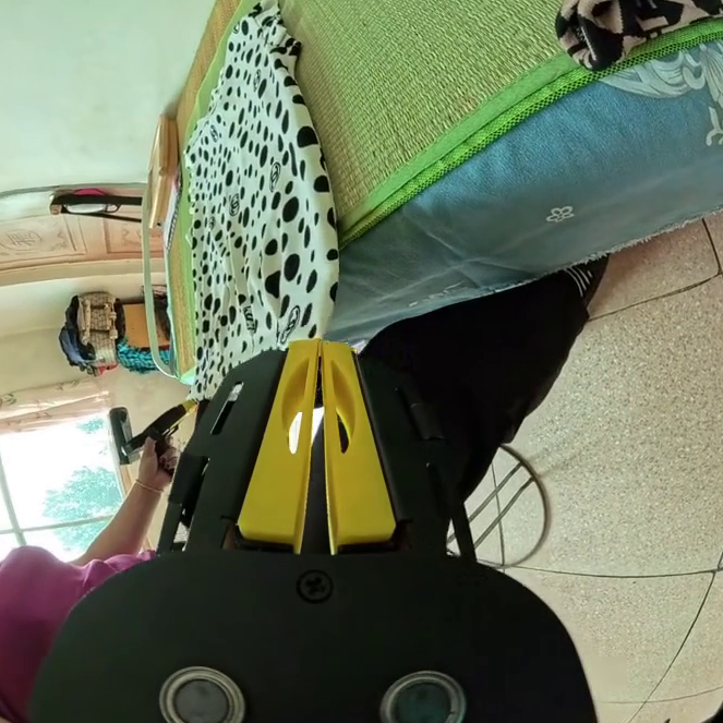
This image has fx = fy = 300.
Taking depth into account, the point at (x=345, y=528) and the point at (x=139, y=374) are 3.29 metres apart.
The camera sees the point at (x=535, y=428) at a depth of 0.61 metres.
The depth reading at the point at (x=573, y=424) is 0.55 metres.
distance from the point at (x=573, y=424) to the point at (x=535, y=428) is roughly 0.08 metres
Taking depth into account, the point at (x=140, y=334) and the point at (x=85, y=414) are 1.09 metres apart.
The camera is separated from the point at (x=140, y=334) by 2.02 metres.
